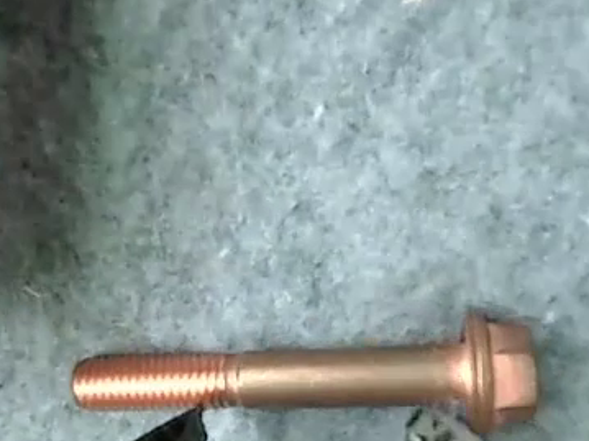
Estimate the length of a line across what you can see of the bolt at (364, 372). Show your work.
Real span ≈ 7.7 cm
Opposite edges: (73, 372), (537, 372)
Span in pixels = 537 - 73 = 464 px
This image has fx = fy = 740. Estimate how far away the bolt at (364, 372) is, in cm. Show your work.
Distance = focal length · real span / span in pixels = 740 · 7.7 / 464 = 12.3 cm
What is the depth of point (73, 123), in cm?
11.5
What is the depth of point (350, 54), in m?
0.11
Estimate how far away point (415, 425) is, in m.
0.12
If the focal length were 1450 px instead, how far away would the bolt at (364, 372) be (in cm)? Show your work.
Distance = focal length · real span / span in pixels = 1450 · 7.7 / 464 = 24.1 cm
